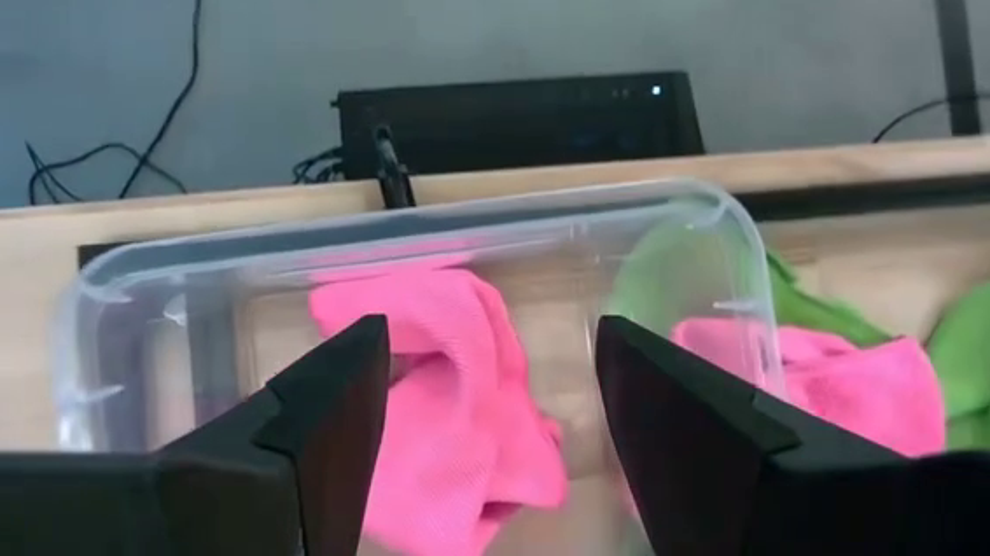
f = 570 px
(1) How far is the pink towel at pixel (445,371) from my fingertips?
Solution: 0.189 m.
